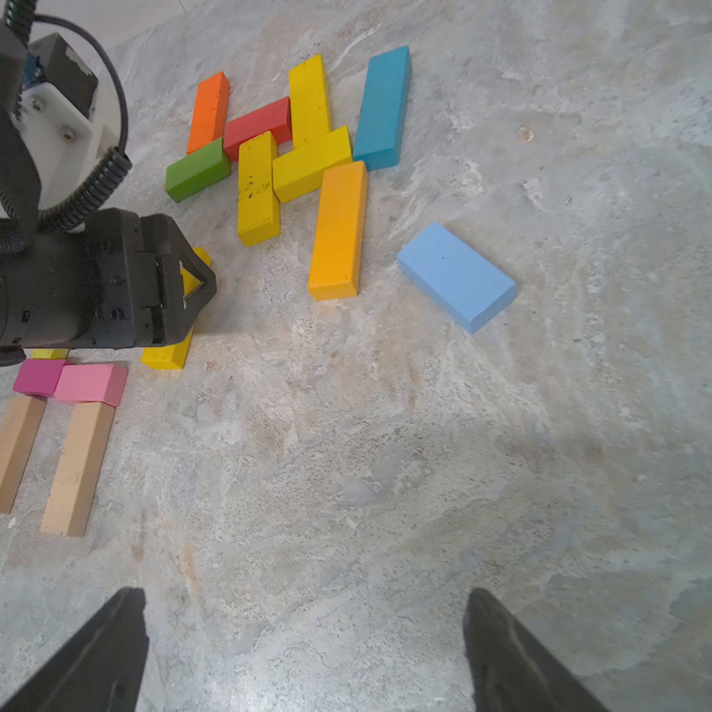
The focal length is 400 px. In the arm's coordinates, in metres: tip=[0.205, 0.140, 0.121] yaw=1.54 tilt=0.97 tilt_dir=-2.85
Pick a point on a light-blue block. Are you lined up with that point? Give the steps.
Light-blue block: pixel (457, 277)
Spot straight below the gripper: (403, 590)
Error right in the picture ~ 0.048 m
Error up in the picture ~ 0.141 m
Picture right, in the arm's axes = (cos(yaw), sin(yaw)) = (cos(1.54), sin(1.54)) = (0.031, 1.000)
Picture up, in the arm's axes = (-sin(yaw), cos(yaw)) = (-1.000, 0.031)
Move = error right * picture right + error up * picture up = 0.048 * (0.031, 1.000) + 0.141 * (-1.000, 0.031) = (-0.140, 0.052) m
New position = tip + move = (0.205, 0.140) + (-0.140, 0.052) = (0.065, 0.192) m
Length of the move = sqrt((-0.140)**2 + 0.052**2) = 0.149 m
Lined up (within 0.02 m)? 0.149 >= 0.02, so no
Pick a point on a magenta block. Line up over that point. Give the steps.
Magenta block: pixel (38, 377)
Spot straight below the gripper: (403, 590)
Error right in the picture ~ -0.293 m
Error up in the picture ~ 0.149 m
Picture right, in the arm's axes = (cos(yaw), sin(yaw)) = (cos(1.54), sin(1.54)) = (0.031, 1.000)
Picture up, in the arm's axes = (-sin(yaw), cos(yaw)) = (-1.000, 0.031)
Move = error right * picture right + error up * picture up = -0.293 * (0.031, 1.000) + 0.149 * (-1.000, 0.031) = (-0.158, -0.288) m
New position = tip + move = (0.205, 0.140) + (-0.158, -0.288) = (0.047, -0.148) m
Length of the move = sqrt((-0.158)**2 + (-0.288)**2) = 0.328 m
Already lined up (within 0.02 m)? 0.328 >= 0.02, so no
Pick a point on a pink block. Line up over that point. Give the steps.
Pink block: pixel (92, 383)
Spot straight below the gripper: (403, 590)
Error right in the picture ~ -0.223 m
Error up in the picture ~ 0.131 m
Picture right, in the arm's axes = (cos(yaw), sin(yaw)) = (cos(1.54), sin(1.54)) = (0.031, 1.000)
Picture up, in the arm's axes = (-sin(yaw), cos(yaw)) = (-1.000, 0.031)
Move = error right * picture right + error up * picture up = -0.223 * (0.031, 1.000) + 0.131 * (-1.000, 0.031) = (-0.138, -0.219) m
New position = tip + move = (0.205, 0.140) + (-0.138, -0.219) = (0.067, -0.079) m
Length of the move = sqrt((-0.138)**2 + (-0.219)**2) = 0.259 m
Already lined up (within 0.02 m)? 0.259 >= 0.02, so no
